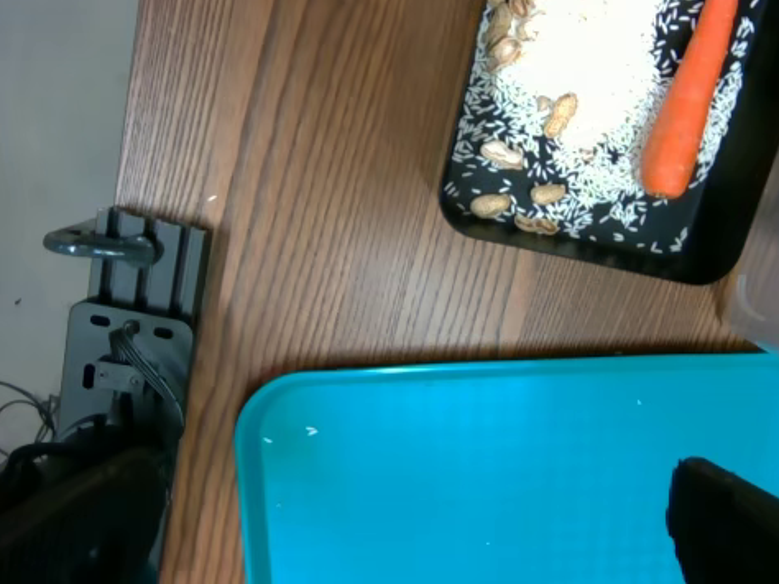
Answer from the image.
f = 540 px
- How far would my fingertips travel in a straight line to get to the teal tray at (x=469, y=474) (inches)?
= 11.9
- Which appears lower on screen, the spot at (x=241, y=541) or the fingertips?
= the spot at (x=241, y=541)
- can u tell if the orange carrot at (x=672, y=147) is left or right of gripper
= right
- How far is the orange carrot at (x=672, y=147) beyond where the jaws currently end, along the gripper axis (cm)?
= 24.5
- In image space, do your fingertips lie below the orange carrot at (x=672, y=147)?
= yes
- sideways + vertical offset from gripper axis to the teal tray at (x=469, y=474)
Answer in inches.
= 1.4 to the right, 8.3 down
